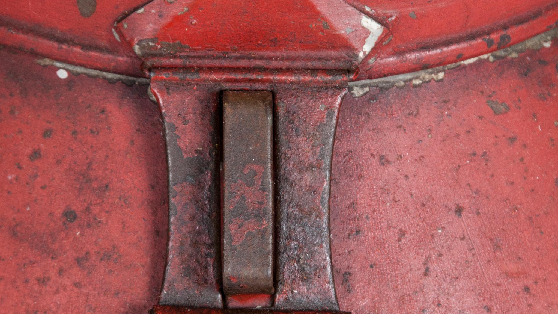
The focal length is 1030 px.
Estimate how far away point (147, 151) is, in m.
0.160
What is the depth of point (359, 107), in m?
0.163
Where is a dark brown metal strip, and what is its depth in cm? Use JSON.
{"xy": [247, 193], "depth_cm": 15.1}
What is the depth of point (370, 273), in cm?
15.6
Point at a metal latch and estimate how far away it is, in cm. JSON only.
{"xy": [250, 147], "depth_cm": 15.2}
